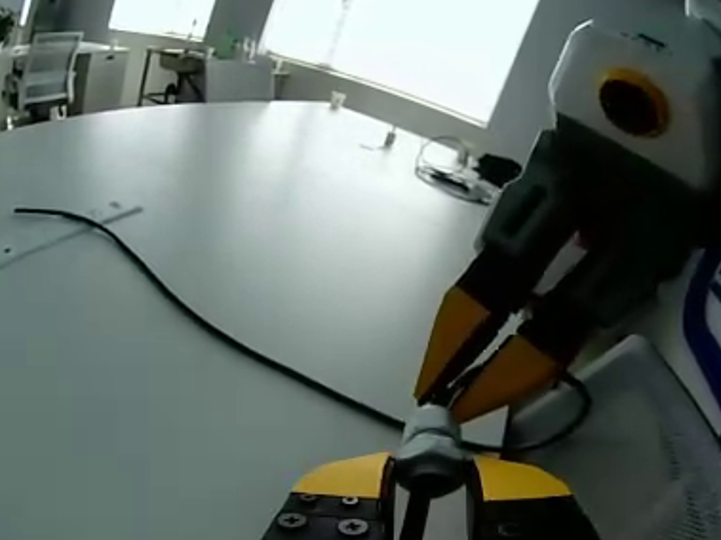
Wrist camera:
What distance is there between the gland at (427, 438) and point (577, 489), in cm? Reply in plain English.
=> I get 25.5 centimeters.
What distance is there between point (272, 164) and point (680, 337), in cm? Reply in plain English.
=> I get 207.1 centimeters.
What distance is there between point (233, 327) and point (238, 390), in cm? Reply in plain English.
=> I get 8.6 centimeters.
